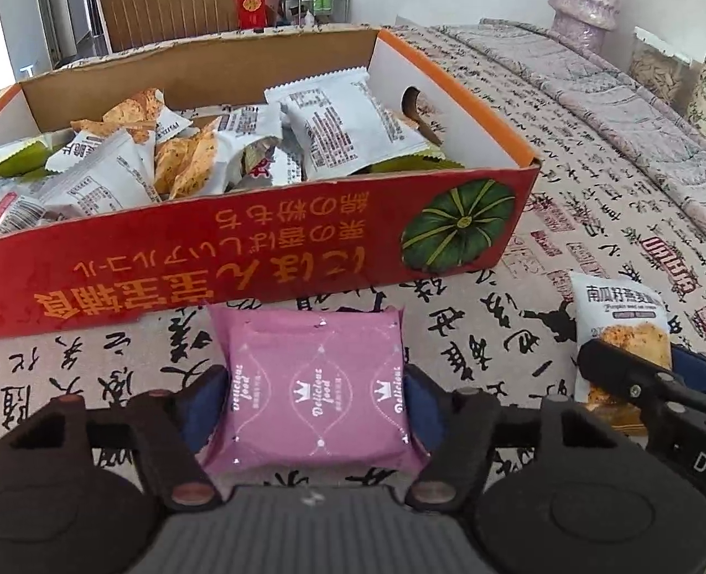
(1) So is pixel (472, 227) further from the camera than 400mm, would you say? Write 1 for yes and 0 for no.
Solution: 0
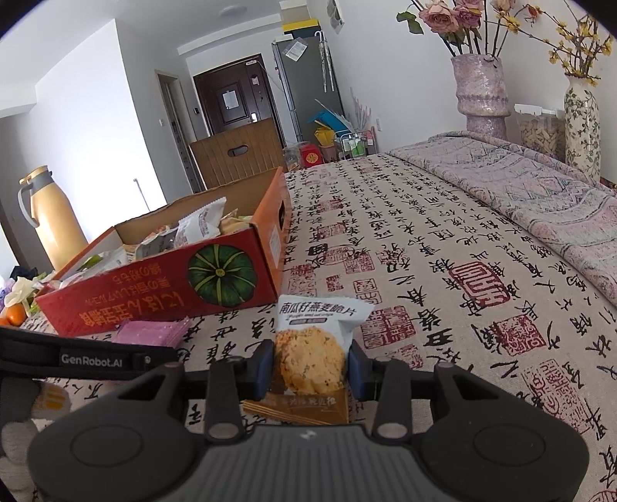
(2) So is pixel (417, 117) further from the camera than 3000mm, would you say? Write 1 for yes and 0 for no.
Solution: 0
